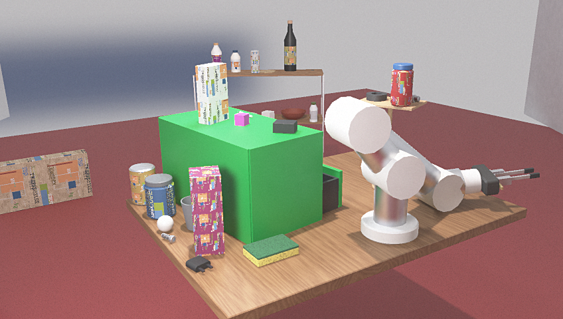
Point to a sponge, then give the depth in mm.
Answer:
[270, 250], 1157 mm

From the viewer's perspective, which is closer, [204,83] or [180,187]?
[204,83]

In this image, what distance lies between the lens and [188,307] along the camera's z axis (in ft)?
7.370

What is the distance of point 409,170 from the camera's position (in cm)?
118.3

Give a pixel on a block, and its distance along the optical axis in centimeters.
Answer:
(285,126), 127.2 centimeters

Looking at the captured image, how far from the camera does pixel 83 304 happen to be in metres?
2.277

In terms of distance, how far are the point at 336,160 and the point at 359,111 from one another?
78.0cm

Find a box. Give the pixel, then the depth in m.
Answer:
(207, 210), 1.151 m

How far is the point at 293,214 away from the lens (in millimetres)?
1291

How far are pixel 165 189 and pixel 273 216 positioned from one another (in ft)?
1.049

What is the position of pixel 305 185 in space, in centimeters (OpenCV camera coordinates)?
(6.3, 6.6, 129.5)

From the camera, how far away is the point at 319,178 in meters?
1.324

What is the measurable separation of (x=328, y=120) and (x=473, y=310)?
1.461 metres

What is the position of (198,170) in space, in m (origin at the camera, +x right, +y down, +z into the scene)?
(-0.192, 0.025, 1.166)

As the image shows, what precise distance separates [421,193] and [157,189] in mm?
722

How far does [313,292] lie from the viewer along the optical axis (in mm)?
1058

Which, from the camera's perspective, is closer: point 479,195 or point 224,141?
point 224,141

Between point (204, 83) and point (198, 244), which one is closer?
point (198, 244)

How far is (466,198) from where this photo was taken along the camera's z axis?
149.8 centimetres

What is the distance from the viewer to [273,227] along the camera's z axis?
4.114 feet
